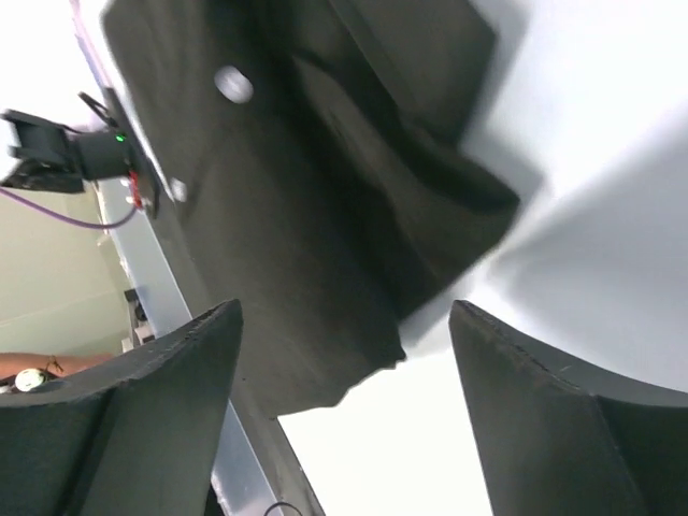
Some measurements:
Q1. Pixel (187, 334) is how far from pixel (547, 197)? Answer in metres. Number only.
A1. 0.122

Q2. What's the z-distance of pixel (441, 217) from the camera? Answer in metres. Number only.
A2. 0.154

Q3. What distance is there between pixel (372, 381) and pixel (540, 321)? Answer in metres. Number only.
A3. 0.128

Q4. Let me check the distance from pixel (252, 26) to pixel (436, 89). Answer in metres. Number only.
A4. 0.112

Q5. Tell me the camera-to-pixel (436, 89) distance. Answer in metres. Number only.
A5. 0.150

